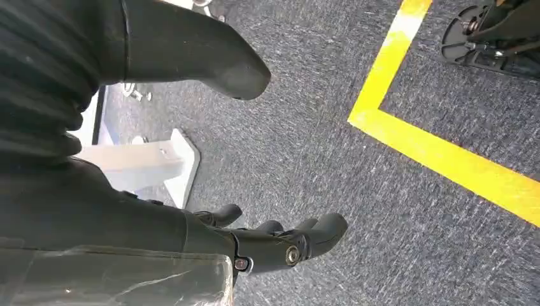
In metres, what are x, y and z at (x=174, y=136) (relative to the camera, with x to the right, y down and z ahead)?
(-0.472, -0.093, 1.353)

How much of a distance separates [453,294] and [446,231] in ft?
0.371

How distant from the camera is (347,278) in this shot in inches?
25.88

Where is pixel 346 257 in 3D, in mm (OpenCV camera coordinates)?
(184, 246, 661)

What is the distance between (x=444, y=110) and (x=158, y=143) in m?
1.164

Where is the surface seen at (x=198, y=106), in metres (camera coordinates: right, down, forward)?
(-0.324, -0.217, 1.242)

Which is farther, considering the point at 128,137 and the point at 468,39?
the point at 128,137

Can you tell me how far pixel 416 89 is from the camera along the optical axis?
0.551 metres

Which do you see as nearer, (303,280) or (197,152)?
(303,280)

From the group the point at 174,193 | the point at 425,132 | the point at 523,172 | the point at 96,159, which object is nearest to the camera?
the point at 523,172

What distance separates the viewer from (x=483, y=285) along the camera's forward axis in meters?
0.465

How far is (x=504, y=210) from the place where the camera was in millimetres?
447

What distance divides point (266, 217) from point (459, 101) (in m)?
0.600

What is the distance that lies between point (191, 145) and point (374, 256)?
2.973 ft

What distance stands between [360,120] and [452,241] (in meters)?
0.304

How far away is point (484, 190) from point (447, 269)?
162mm

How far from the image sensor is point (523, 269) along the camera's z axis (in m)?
0.430

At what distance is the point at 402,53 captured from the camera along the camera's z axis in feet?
1.880

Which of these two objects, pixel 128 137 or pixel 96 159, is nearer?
pixel 96 159

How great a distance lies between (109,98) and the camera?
2.444 m

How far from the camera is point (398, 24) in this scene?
0.582 metres

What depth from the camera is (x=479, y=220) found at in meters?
0.470

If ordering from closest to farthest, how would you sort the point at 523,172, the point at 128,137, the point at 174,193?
the point at 523,172 < the point at 174,193 < the point at 128,137
